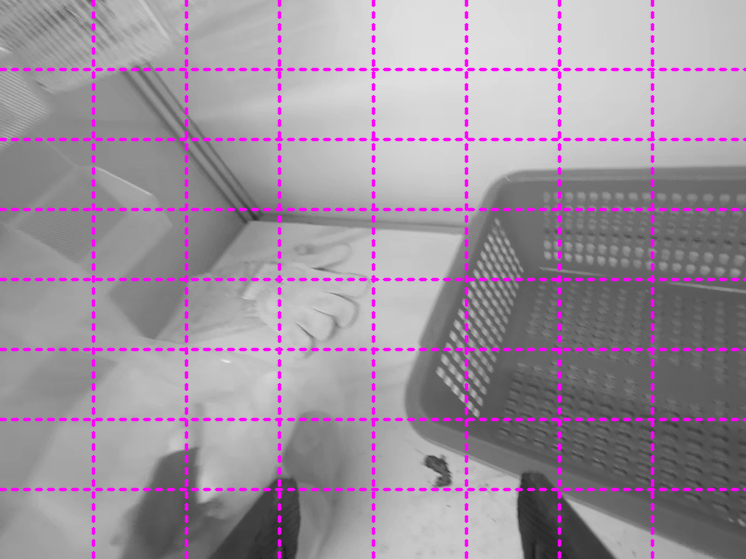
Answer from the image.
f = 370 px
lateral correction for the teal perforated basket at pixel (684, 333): right
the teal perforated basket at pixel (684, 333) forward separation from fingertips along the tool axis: 210 millimeters
